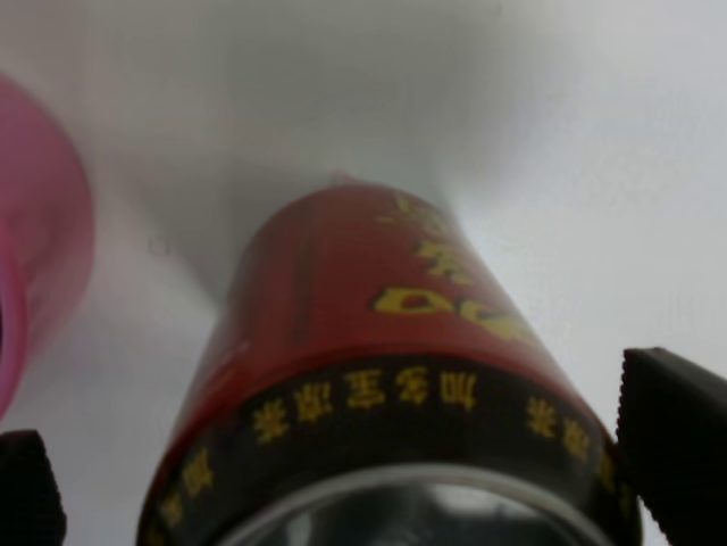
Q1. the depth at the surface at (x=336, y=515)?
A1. It's about 7.6 cm away.

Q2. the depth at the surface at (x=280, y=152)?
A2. It's about 15.8 cm away.

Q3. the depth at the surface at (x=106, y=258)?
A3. It's about 16.5 cm away.

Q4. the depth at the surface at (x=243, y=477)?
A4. It's about 7.9 cm away.

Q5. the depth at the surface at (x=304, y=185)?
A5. It's about 16.1 cm away.

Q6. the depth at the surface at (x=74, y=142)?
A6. It's about 15.8 cm away.

